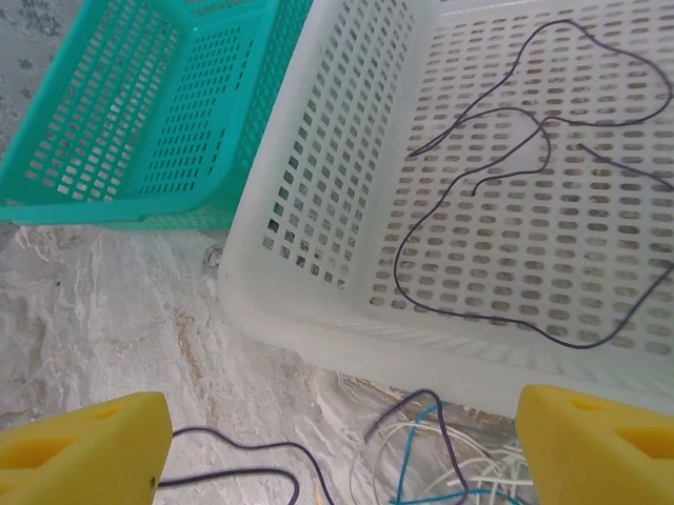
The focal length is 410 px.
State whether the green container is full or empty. The part of the green container in view looks empty.
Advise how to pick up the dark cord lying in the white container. Pinch one strand where it lies clear of the rest and lift slowly so it doesn't tangle or catch in the holes.
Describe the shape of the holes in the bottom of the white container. Small rounded oblong slots
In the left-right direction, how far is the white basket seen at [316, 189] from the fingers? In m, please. left: 0.014
